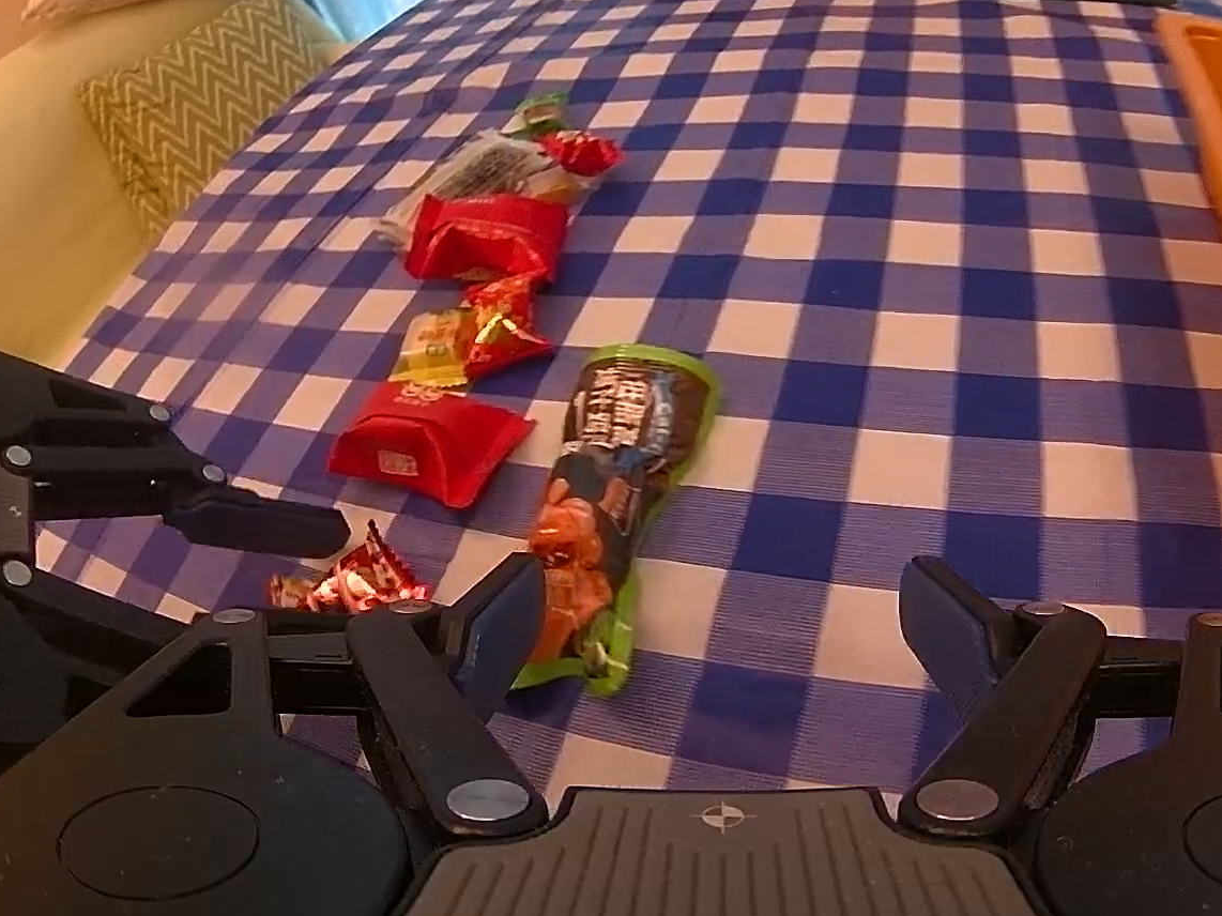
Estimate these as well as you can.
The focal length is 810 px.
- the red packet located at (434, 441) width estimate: 0.03 m.
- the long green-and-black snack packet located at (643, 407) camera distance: 0.24 m.
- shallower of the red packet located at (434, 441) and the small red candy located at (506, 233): The red packet.
